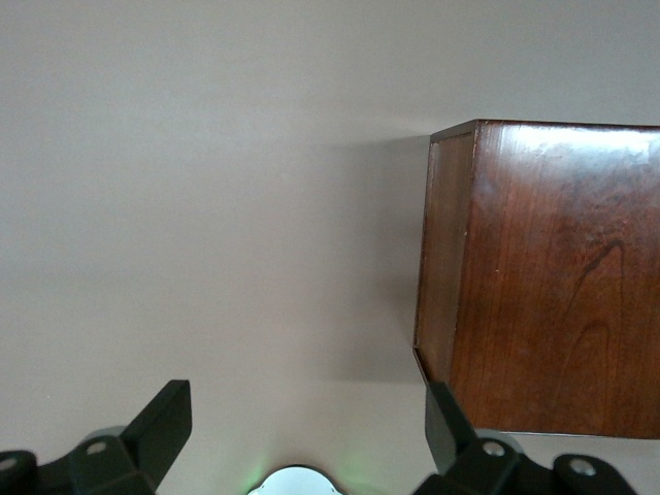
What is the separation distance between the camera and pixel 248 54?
0.578m

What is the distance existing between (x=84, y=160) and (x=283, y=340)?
42.3 cm

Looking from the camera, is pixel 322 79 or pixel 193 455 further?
pixel 193 455

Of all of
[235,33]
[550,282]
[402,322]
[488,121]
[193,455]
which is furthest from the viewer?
[193,455]

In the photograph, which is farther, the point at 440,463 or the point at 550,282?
the point at 550,282

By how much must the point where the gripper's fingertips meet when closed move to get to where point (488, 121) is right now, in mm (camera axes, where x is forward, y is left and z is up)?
(226, -162, 191)

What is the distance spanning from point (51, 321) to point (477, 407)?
2.232 feet

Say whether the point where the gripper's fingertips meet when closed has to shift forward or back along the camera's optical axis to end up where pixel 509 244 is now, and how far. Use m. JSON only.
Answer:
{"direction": "forward", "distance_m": 0.247}

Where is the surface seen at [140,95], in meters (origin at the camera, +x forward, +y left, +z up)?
(0.594, 0.288, 0.234)

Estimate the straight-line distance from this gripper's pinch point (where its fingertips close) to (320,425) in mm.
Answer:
583

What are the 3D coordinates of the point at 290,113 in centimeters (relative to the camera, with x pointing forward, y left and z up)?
(59.3, 6.4, 20.5)

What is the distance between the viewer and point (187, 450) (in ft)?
2.337

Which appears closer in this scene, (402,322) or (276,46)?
(276,46)

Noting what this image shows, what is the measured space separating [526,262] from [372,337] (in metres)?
0.310

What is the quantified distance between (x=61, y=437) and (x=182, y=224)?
461mm

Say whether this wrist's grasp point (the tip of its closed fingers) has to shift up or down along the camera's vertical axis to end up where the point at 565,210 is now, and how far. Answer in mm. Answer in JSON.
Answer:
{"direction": "up", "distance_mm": 104}

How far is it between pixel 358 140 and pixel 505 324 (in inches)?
13.09

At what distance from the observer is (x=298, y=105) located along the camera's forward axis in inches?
23.25

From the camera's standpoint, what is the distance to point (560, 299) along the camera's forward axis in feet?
1.384

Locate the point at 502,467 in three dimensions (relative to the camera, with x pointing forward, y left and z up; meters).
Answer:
(0.099, -0.042, -0.054)

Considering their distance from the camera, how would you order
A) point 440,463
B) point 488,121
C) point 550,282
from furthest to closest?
point 550,282, point 488,121, point 440,463

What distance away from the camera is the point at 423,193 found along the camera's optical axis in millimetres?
611

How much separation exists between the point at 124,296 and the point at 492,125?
1.976ft

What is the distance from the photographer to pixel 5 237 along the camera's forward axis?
64.3 cm

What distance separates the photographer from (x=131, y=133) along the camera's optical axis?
23.82 inches

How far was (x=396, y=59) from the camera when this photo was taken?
0.574m

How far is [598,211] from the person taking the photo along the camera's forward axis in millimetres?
402
